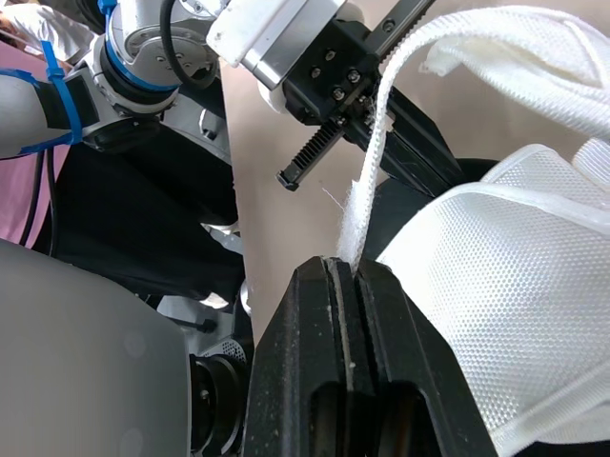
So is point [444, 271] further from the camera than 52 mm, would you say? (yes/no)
Yes.

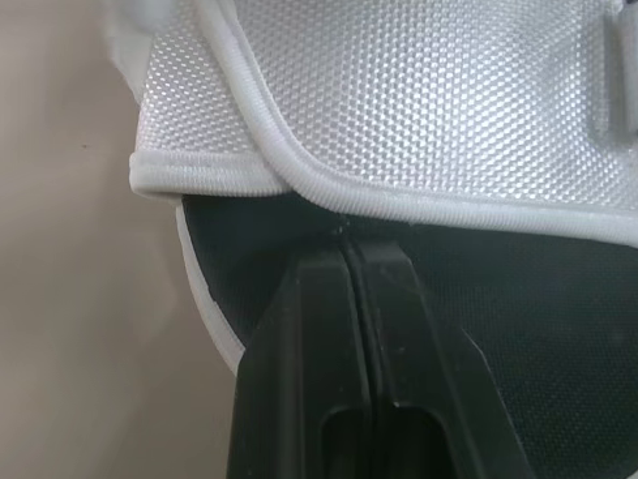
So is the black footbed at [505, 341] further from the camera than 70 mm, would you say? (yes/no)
Yes.

